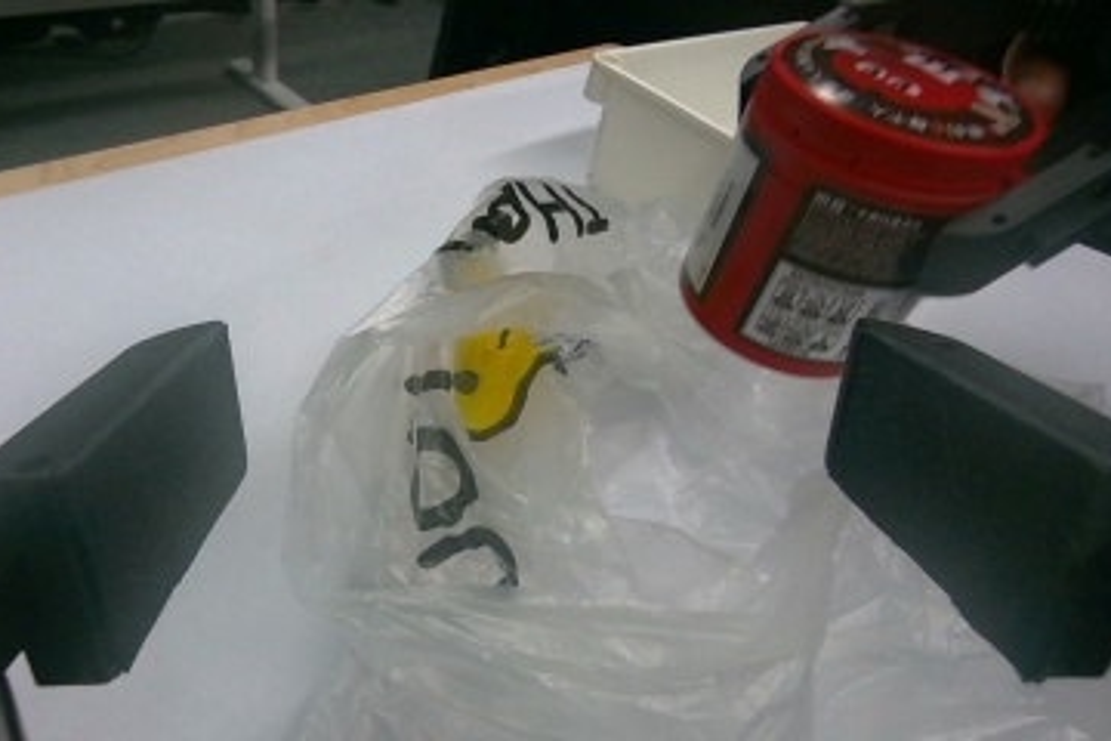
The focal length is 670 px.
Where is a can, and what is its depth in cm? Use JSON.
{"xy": [887, 137], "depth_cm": 14.5}
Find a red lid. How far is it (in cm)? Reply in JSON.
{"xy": [865, 94], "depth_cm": 15.4}
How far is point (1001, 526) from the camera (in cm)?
6.8
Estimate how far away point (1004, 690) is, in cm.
23.8
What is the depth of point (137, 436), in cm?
7.2
